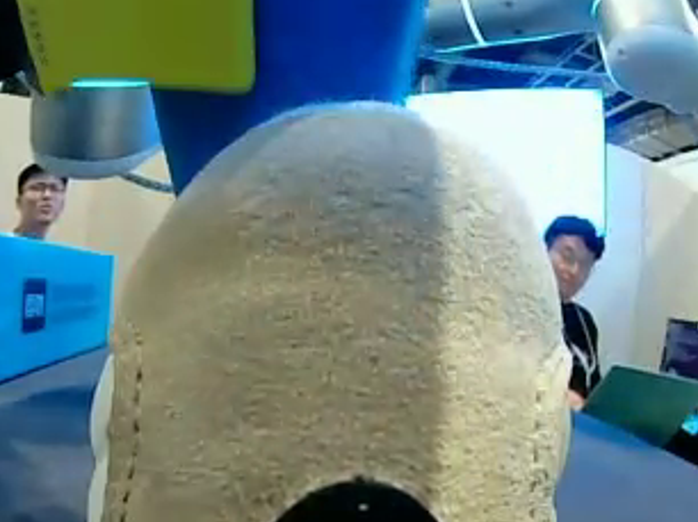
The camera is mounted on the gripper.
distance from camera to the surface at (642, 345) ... 2331 mm
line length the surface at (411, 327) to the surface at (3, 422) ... 325 mm
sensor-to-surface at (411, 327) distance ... 68 mm
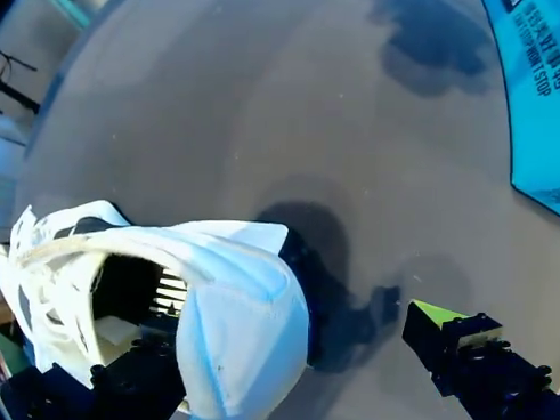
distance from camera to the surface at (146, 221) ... 167 mm
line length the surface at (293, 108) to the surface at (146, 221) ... 139 mm
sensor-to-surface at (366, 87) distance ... 158 mm
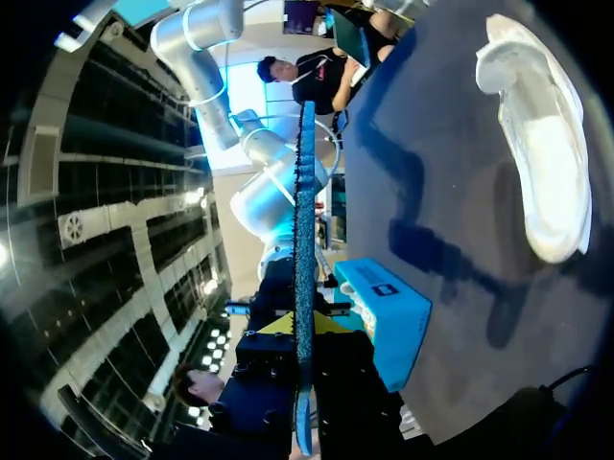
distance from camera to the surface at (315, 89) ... 1097 mm
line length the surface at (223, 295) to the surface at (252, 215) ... 6853 mm
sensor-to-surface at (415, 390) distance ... 350 mm
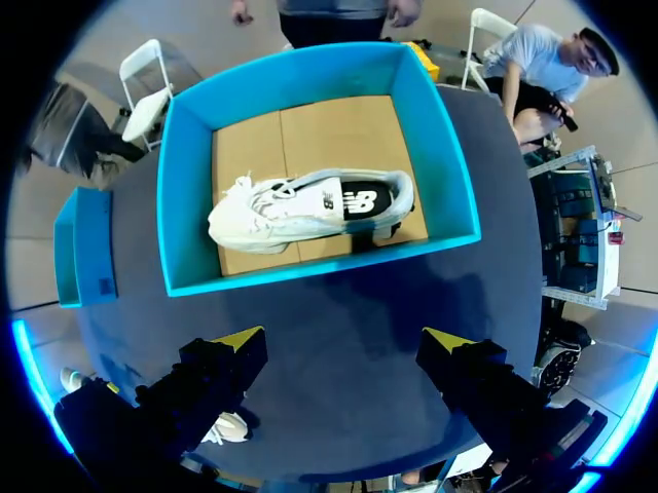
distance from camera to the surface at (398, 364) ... 346 mm
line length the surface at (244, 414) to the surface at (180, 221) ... 418 mm
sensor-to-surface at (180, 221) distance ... 235 mm
